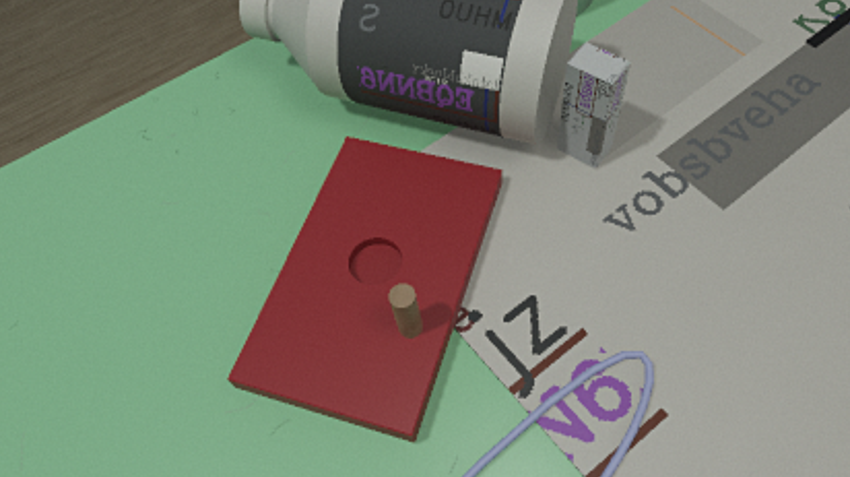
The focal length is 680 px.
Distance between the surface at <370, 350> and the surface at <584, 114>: 5.0 in
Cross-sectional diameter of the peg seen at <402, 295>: 0.4 in
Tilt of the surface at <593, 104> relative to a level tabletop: 90 deg
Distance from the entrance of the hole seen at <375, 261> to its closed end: 0.2 in
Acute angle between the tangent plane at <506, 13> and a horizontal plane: 18 deg
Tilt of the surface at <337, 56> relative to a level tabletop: 69 deg
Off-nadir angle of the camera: 31 deg
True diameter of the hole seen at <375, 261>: 0.9 in
